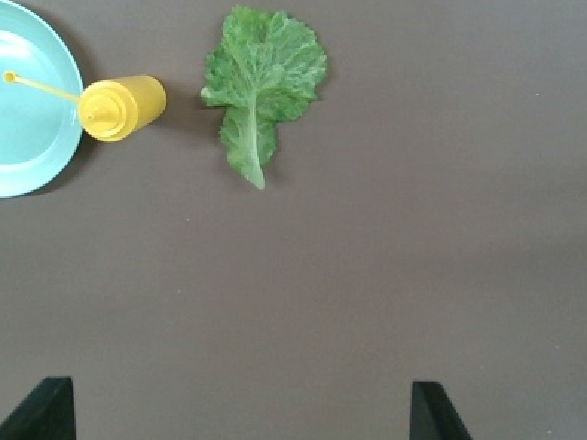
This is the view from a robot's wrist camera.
* **Image vertical correction to aim the gripper at the leaf:** up
* **the leaf z distance from camera:** 56 cm
